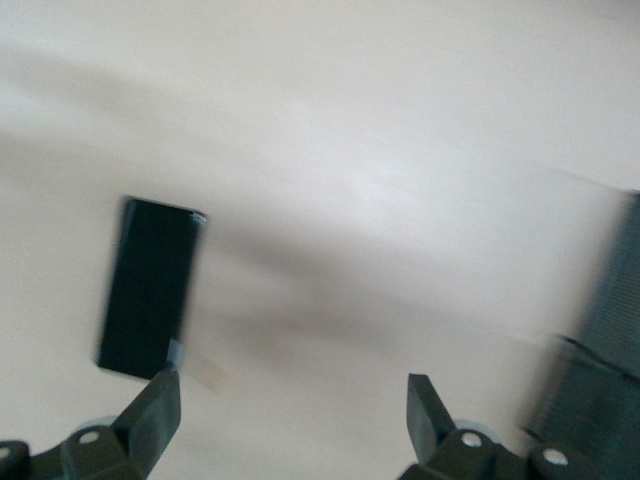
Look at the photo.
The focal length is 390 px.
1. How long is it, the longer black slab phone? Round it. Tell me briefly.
Somewhere around 6 in.
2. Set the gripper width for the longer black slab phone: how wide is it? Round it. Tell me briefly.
Looks like 3 in.
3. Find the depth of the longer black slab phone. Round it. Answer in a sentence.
That's 13 in.
